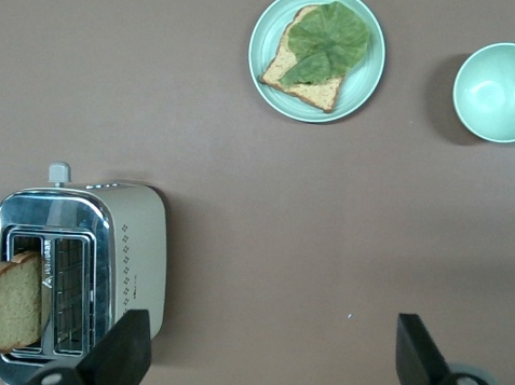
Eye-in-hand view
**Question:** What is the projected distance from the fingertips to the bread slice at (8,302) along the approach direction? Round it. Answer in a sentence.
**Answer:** For the fingertips to be even with the bread slice at (8,302), the arm must advance 30 centimetres.

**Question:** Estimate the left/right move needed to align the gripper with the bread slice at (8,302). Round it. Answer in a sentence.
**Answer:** The left/right gap between the gripper fingers and the bread slice at (8,302) measures 32 centimetres left.

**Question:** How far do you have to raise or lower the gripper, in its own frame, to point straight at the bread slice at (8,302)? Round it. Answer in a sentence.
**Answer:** The gripper's vertical error to the bread slice at (8,302), expressed in its own frame, is 10 centimetres down.

